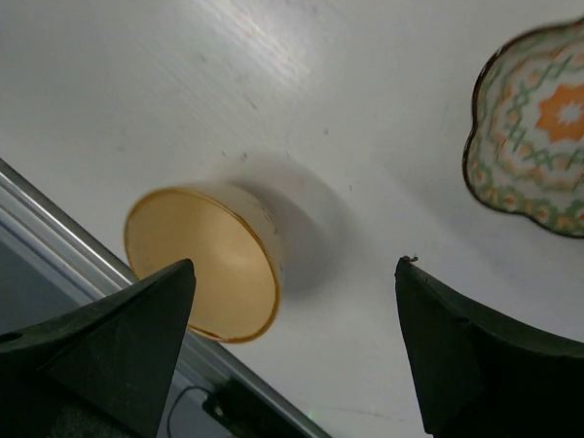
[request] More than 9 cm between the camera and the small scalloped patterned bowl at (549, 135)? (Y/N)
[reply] Y
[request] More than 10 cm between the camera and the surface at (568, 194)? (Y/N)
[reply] Y
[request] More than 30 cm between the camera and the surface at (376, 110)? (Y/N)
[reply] N
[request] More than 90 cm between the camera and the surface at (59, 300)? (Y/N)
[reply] N
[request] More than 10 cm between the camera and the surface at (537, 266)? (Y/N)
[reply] Y
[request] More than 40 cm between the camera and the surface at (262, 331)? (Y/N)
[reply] N
